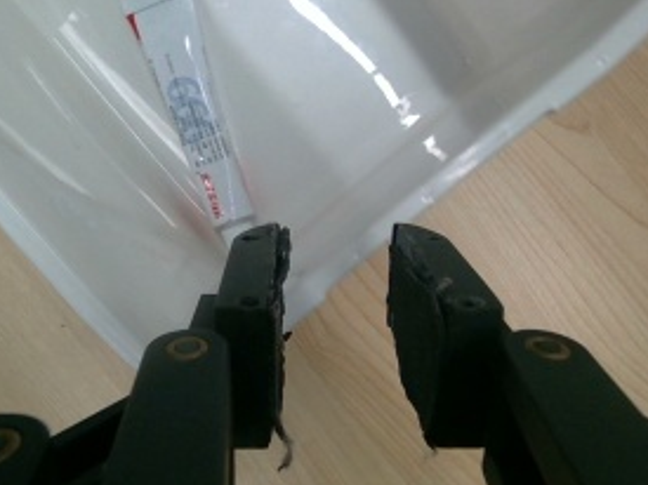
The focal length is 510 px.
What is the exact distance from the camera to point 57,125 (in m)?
0.245

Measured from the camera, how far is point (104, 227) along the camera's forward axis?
0.248m

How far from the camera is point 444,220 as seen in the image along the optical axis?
10.11 inches

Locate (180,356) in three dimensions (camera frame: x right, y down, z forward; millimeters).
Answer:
(-19, 15, 68)

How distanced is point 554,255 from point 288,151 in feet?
0.463

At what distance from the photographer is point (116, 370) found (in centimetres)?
26.4

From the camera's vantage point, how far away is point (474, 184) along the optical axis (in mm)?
255

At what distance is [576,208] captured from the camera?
10.11 inches

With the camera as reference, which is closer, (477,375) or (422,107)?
(477,375)

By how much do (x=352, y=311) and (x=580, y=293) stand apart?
114mm

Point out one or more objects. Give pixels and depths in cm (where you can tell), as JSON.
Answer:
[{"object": "box", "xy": [505, 88]}, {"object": "white tube", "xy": [192, 104], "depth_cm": 24.5}]

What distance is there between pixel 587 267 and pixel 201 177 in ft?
0.644

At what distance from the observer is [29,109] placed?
0.793 feet

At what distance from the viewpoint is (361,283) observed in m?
0.261

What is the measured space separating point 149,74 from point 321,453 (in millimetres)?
213

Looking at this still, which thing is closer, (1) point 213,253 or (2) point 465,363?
(2) point 465,363

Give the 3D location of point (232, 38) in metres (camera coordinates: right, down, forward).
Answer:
(-0.044, -0.097, 0.241)
